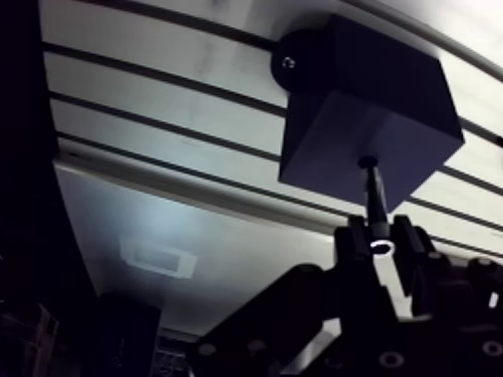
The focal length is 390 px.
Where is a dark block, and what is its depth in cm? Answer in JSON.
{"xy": [374, 110], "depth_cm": 16.9}
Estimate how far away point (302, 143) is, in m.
0.190
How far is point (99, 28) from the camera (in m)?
0.207
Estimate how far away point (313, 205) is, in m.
0.368
